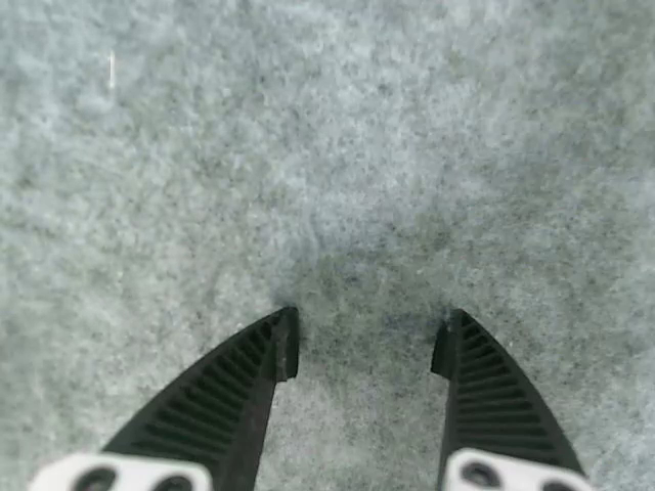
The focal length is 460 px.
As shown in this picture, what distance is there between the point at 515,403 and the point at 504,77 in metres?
0.073

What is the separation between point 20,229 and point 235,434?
0.237 feet

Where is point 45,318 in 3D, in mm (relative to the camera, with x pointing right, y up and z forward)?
(-72, -18, 114)

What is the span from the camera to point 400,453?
0.132m

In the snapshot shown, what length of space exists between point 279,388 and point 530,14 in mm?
110

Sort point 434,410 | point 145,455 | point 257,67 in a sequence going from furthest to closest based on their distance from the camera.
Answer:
1. point 434,410
2. point 257,67
3. point 145,455

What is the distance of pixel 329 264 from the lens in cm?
11.7

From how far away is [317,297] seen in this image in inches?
4.68

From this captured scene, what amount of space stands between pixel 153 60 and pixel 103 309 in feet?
0.198

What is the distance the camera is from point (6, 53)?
9.9 cm

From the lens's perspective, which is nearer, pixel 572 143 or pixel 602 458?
pixel 572 143

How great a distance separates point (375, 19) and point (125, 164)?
0.065 metres

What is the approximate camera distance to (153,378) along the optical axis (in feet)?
0.394

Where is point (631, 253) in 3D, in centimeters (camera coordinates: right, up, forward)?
(7.8, -0.2, 12.2)

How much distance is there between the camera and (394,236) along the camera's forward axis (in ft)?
0.383

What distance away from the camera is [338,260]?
11.7 centimetres

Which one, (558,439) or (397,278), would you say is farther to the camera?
(397,278)

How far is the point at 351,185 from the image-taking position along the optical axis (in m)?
0.112

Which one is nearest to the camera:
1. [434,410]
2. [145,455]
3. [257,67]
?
[145,455]

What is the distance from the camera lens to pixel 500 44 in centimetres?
10.7

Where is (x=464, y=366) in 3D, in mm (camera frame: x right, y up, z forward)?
(28, -27, 102)

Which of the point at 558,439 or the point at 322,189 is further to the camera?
the point at 322,189

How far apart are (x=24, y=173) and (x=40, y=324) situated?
37mm
